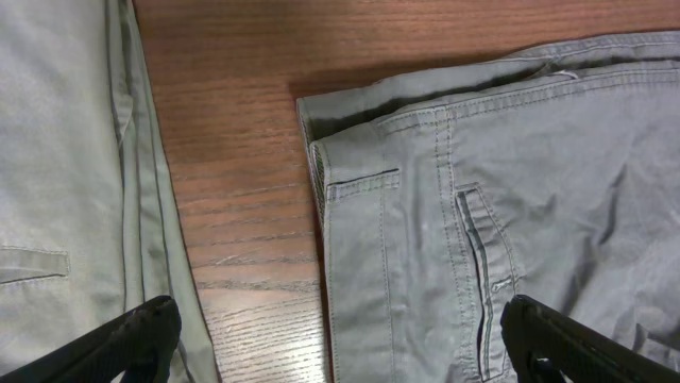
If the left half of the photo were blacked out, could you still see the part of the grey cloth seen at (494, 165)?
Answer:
yes
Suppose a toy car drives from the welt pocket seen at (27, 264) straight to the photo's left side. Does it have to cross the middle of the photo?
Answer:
no
